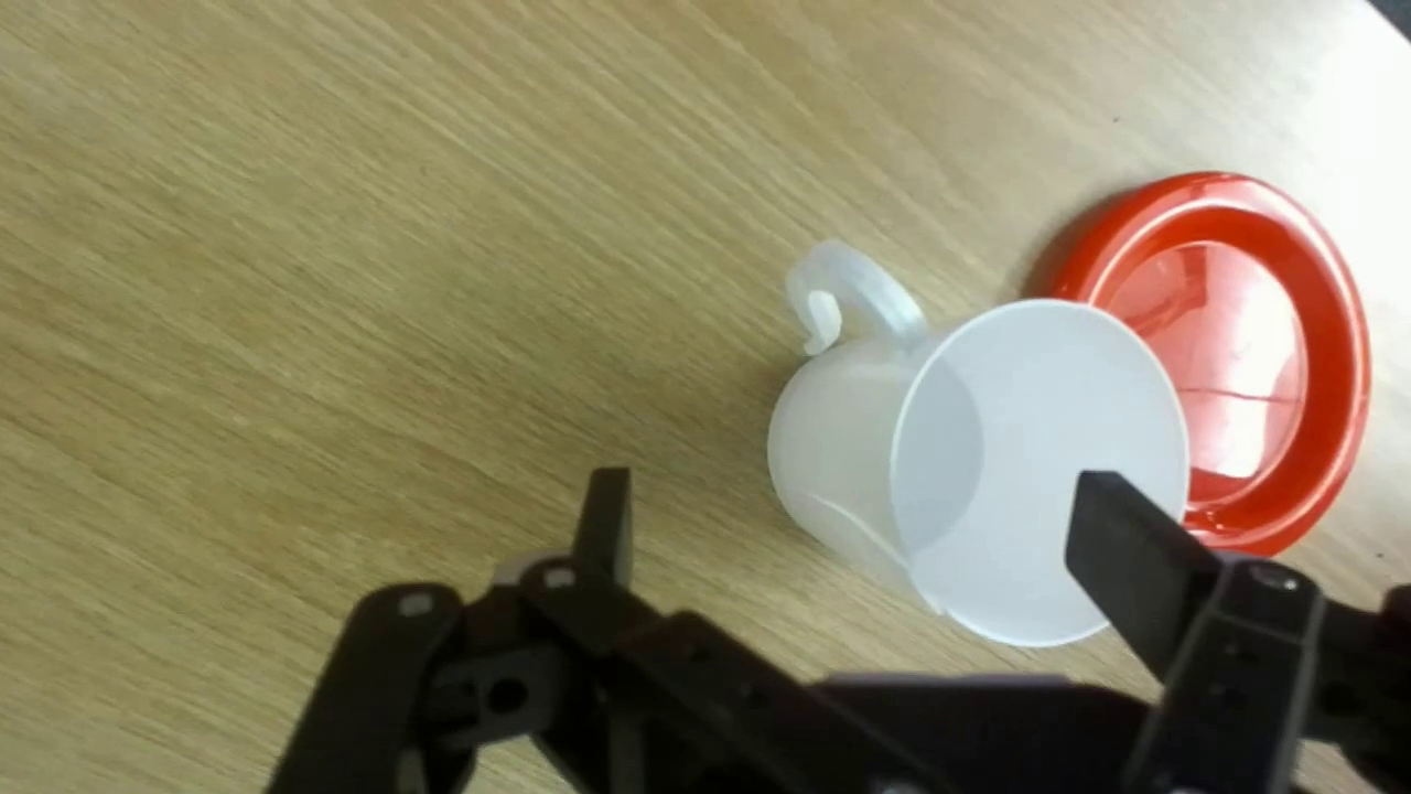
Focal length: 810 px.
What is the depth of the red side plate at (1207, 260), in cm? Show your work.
True span ≈ 12.7 cm
Edge pixels: (1143, 189), (1330, 503)
Span in the image = √((1330 − 1143)² + (503 − 189)²) = 365 px
Distance from the camera = focal length × true span / span in the image = 810 × 12.7 / 365 = 28.2 cm
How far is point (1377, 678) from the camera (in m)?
0.112
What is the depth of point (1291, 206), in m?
0.272
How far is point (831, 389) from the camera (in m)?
0.189
